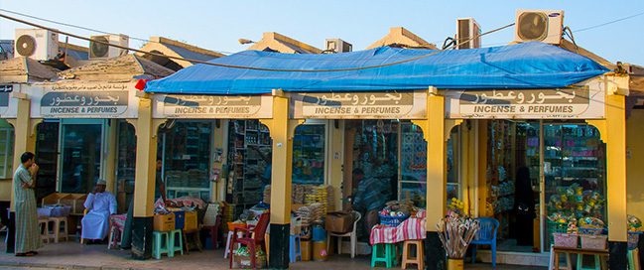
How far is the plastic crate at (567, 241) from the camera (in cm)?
923.4
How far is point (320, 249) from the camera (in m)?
10.984
